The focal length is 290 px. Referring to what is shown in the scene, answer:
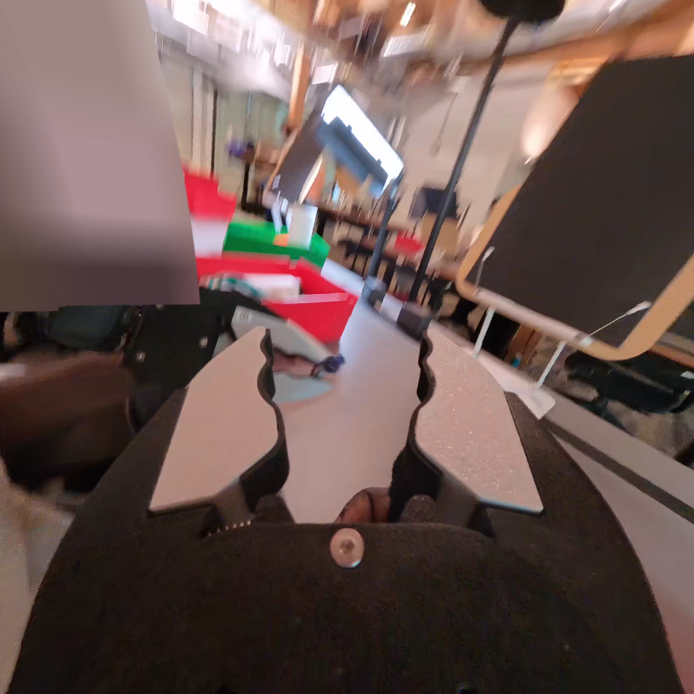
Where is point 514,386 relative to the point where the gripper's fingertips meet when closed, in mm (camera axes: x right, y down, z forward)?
(356, 92, 473)

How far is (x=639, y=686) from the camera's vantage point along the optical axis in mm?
40

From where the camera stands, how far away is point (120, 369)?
32.1 cm

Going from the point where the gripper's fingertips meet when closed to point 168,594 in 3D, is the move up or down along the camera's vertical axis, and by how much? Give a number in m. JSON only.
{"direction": "down", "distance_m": 0.046}

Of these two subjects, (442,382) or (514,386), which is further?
(514,386)

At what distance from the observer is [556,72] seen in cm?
372.2

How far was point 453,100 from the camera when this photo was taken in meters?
4.792

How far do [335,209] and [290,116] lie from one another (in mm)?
3496

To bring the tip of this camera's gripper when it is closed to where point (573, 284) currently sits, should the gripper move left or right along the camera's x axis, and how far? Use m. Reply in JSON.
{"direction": "right", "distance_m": 0.385}

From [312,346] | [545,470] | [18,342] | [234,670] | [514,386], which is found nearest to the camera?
[234,670]

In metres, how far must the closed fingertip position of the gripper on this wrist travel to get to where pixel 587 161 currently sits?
0.639

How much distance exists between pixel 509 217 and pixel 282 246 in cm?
55.7

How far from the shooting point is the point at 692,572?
323 millimetres

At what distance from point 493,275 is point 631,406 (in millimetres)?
1703

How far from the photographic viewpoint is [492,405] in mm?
84

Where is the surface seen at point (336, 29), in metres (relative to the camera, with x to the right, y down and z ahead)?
(-0.153, -4.722, 4.335)

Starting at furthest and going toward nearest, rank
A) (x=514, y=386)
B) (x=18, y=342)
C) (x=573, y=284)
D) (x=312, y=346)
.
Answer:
(x=18, y=342)
(x=514, y=386)
(x=573, y=284)
(x=312, y=346)

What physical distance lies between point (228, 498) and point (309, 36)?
5.912m

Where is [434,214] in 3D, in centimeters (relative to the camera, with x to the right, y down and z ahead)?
(61.8, -93.6, 206.3)

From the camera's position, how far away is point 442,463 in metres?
0.068

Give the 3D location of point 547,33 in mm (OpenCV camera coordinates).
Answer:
(1796, -2801, 2604)

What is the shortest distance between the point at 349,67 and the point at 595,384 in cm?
554.8

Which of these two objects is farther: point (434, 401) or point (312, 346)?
point (312, 346)

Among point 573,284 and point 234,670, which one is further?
point 573,284

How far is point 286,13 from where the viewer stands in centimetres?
376.5

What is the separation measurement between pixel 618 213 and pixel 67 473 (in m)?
0.849

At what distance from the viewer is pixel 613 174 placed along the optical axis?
48.0 centimetres
